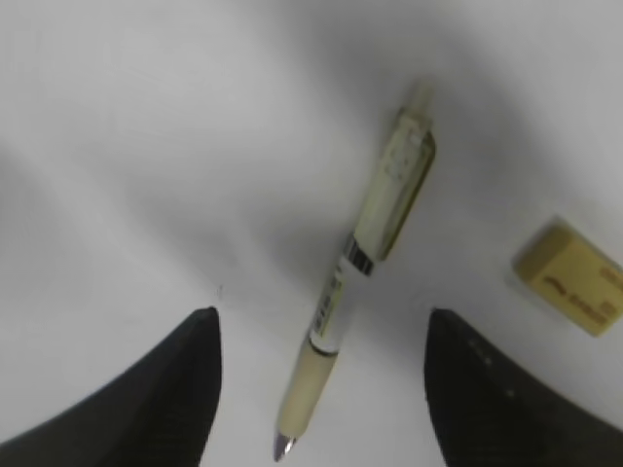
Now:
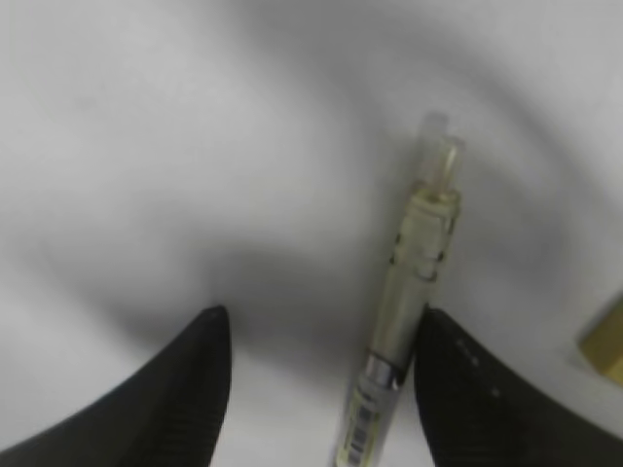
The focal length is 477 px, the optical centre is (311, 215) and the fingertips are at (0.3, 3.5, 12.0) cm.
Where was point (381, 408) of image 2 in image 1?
[344, 279]
